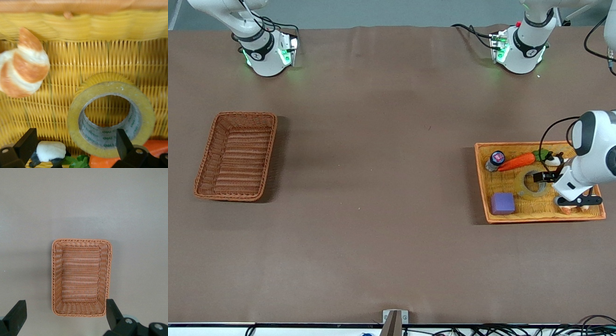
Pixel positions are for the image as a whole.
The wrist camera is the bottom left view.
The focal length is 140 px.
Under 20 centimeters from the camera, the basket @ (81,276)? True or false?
false

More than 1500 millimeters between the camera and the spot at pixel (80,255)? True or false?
false

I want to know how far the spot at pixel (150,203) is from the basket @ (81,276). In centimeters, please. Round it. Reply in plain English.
The spot at pixel (150,203) and the basket @ (81,276) are 43 centimeters apart.

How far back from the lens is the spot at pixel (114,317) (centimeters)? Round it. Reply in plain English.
Looking through the camera, the spot at pixel (114,317) is about 12 centimeters away.

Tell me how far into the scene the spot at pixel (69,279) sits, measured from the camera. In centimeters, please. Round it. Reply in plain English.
The distance between the lens and the spot at pixel (69,279) is 62 centimeters.

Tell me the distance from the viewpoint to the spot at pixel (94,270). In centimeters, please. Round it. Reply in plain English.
From the viewpoint of this photo, the spot at pixel (94,270) is 61 centimeters away.

